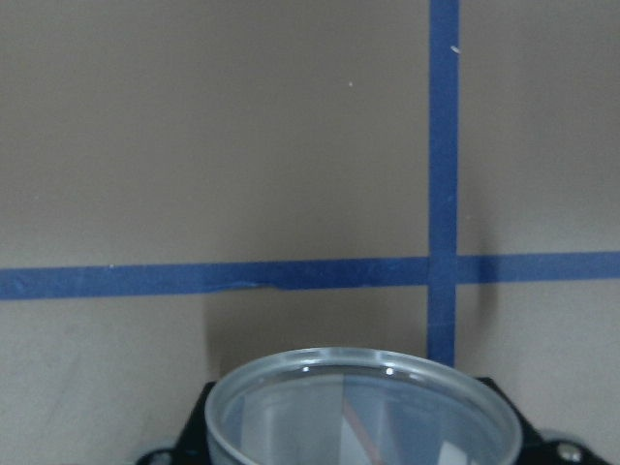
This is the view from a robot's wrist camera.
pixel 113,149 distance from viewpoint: 5.7 in
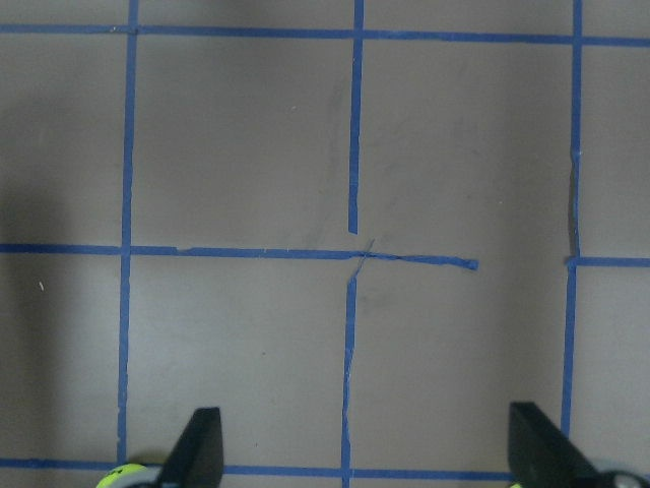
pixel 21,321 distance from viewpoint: 20.3 in
